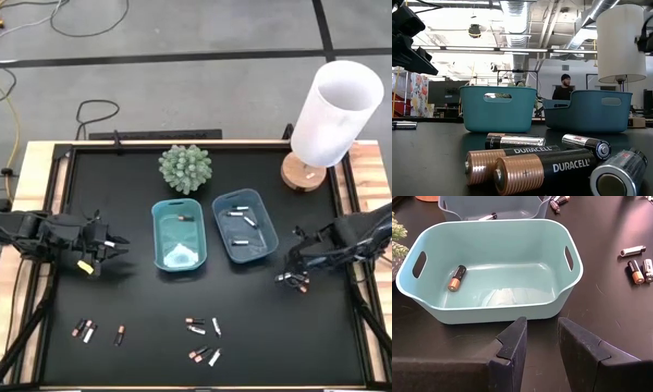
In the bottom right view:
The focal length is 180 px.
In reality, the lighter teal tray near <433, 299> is one hundred ninety-eight millimetres wide.
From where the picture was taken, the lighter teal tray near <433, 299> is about two hundred forty-two millimetres away.
